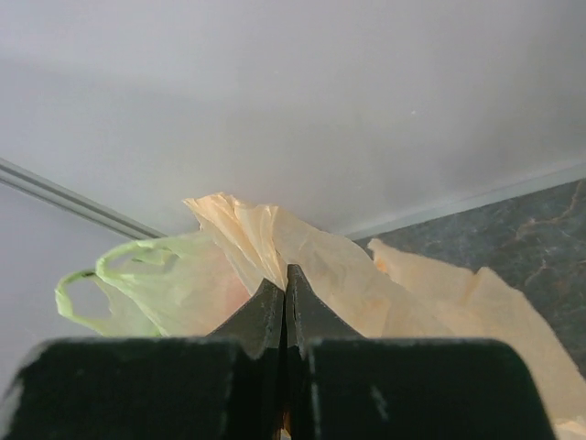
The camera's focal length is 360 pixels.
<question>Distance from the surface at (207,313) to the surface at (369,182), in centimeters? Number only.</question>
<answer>32.3</answer>
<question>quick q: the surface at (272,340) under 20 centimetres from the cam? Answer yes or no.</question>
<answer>yes</answer>
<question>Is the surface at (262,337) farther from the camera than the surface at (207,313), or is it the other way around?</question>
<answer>surface at (207,313)</answer>
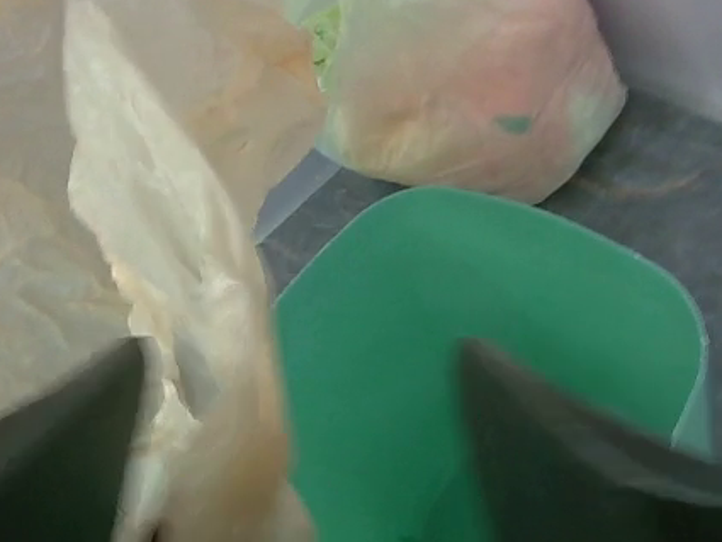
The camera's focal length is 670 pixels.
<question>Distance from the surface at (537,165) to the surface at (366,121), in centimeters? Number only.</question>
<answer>15.8</answer>
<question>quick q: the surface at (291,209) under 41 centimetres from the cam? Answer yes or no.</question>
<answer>no</answer>
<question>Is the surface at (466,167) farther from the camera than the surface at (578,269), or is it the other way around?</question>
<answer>surface at (466,167)</answer>
